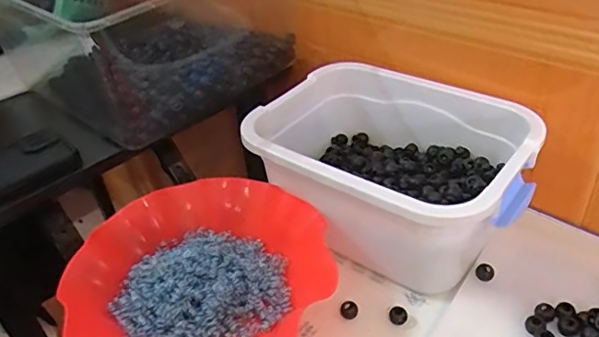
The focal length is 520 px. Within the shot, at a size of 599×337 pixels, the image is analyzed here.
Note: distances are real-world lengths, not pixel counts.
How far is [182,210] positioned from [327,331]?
0.203 metres

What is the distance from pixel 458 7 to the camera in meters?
0.506

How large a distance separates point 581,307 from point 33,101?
0.669 metres

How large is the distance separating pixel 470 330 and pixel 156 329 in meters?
0.265

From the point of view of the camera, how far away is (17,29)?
0.705m

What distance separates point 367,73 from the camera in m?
0.573

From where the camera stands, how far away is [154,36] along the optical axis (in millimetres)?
660

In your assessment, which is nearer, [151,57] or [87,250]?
[87,250]

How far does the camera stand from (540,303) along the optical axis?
1.435 ft

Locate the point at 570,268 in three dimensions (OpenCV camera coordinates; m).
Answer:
(0.247, 0.091, 0.472)

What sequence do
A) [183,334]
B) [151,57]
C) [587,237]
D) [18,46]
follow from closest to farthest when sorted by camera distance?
[183,334] → [587,237] → [151,57] → [18,46]

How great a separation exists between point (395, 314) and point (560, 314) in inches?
5.25

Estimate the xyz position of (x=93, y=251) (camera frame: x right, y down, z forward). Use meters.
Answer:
(-0.192, 0.078, 0.484)

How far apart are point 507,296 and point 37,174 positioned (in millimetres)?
436

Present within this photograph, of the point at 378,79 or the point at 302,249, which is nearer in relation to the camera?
the point at 302,249

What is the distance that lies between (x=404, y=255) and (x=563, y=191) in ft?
0.625

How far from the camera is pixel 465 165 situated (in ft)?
1.685

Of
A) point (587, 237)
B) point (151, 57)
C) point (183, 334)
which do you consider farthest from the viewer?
point (151, 57)

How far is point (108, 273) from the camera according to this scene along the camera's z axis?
0.515 m

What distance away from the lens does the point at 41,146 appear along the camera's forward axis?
527 millimetres

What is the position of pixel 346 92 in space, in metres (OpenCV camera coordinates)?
(0.052, -0.086, 0.583)

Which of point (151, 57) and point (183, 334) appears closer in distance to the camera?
point (183, 334)

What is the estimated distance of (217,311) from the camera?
46.1cm
